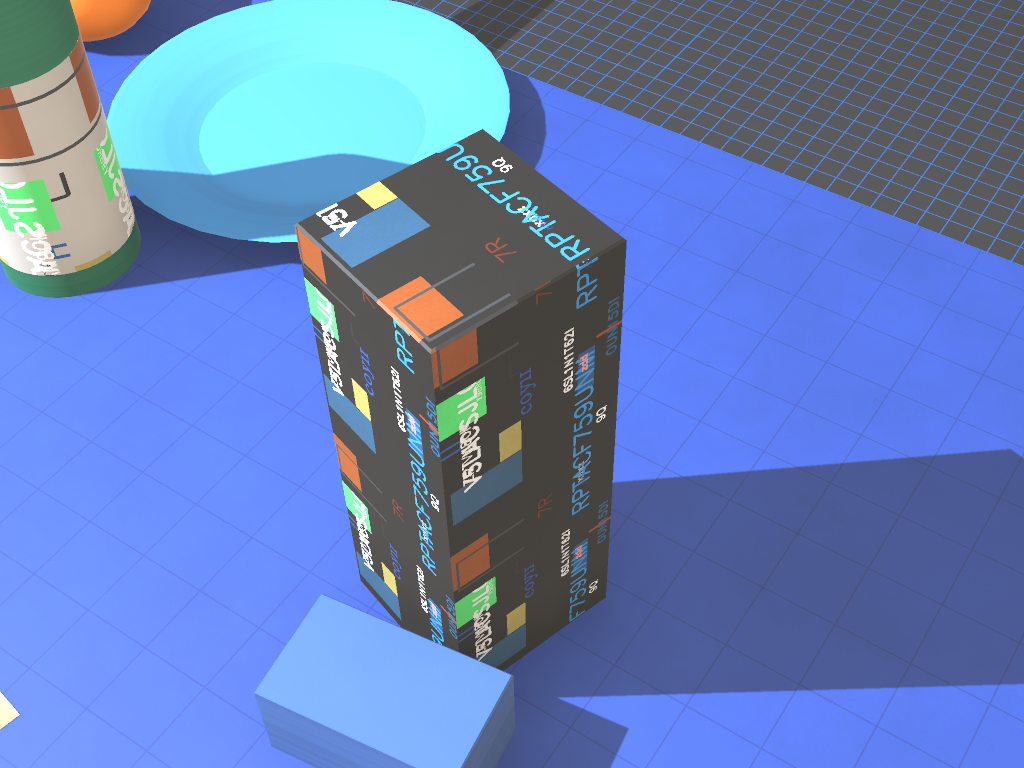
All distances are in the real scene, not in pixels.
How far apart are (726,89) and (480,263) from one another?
1446 mm

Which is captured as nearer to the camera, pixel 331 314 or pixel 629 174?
pixel 331 314

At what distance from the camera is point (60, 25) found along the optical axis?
573 mm

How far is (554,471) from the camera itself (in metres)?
0.45

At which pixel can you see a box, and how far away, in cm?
(472, 393), 39.1 cm

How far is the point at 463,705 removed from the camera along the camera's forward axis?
462 millimetres

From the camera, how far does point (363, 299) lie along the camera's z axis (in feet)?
1.27

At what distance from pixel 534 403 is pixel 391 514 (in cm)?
8.1

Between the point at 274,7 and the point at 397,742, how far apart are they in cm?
49.0

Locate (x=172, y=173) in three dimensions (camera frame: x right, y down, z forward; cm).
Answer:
(-17.7, -10.9, 70.2)

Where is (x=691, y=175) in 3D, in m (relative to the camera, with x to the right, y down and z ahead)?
(0.094, -0.110, 0.711)

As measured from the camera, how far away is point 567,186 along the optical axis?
70.7 centimetres

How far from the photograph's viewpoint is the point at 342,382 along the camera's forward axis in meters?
0.44

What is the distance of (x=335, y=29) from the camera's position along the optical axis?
0.79m

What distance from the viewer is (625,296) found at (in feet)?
2.14

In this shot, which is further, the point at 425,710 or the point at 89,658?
the point at 89,658

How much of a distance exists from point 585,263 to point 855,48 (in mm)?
1552

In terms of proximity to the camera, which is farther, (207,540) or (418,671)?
(207,540)
